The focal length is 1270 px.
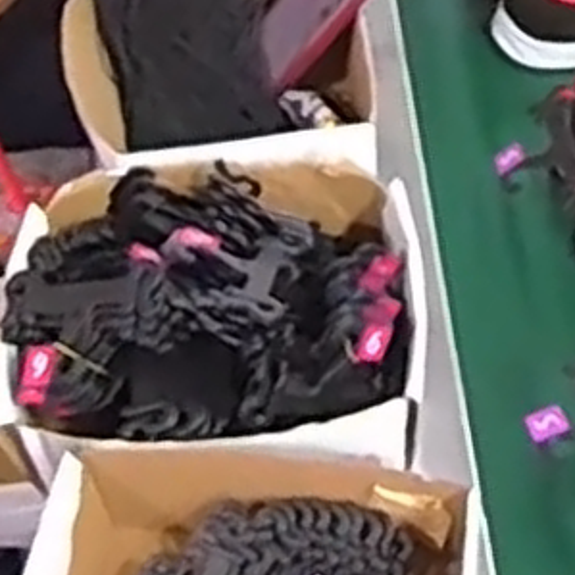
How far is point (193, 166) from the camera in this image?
83.2 centimetres

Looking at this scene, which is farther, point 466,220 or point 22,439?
point 466,220

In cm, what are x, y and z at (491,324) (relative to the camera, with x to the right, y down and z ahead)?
(14.0, 2.5, 86.3)

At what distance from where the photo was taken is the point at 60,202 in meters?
0.830

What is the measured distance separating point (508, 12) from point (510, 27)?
0.030m

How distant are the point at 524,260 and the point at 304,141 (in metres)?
0.178

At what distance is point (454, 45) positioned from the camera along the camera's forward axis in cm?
104.4

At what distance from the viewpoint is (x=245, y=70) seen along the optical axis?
97.4 centimetres

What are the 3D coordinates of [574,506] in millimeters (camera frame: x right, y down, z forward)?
(176, 135, 760)

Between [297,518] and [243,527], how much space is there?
0.031 meters

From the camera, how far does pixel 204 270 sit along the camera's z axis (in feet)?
2.424

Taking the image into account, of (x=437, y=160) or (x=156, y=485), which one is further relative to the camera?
(x=437, y=160)

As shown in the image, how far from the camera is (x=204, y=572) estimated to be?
0.708m

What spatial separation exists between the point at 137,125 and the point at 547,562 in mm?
452

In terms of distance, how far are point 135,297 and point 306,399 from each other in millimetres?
111

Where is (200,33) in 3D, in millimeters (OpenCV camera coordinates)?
(-63, -190, 969)

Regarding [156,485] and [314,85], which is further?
[314,85]

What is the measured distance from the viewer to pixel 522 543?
2.486ft

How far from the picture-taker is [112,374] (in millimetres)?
737

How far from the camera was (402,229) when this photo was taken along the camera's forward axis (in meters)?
0.794

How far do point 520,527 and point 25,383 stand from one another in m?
0.304
